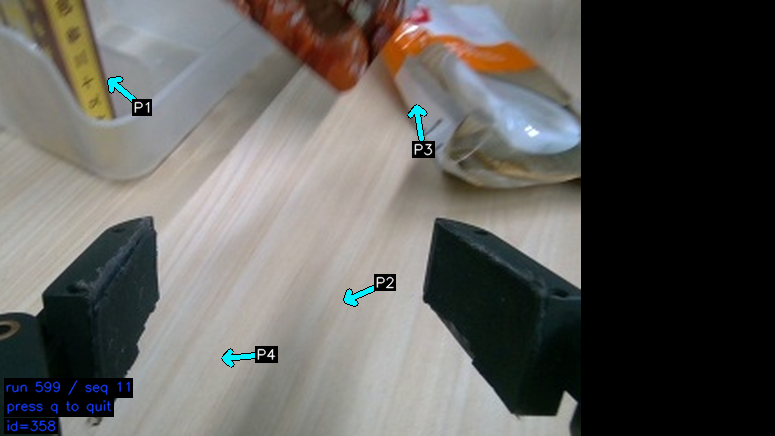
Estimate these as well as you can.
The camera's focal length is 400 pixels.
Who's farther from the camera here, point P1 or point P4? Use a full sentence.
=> Comparing point P1 with point P4, the object at greater depth is point P1.
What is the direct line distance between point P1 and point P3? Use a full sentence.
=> A string stretched from point P1 to point P3 would measure 178 mm.
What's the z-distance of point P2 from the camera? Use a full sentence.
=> The camera's distance to point P2 comes out to 190 mm.
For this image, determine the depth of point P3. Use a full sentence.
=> Point P3 has a depth from the camera of 249 mm.
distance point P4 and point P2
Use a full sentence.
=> The actual distance between point P4 and point P2 is close to 63 mm.
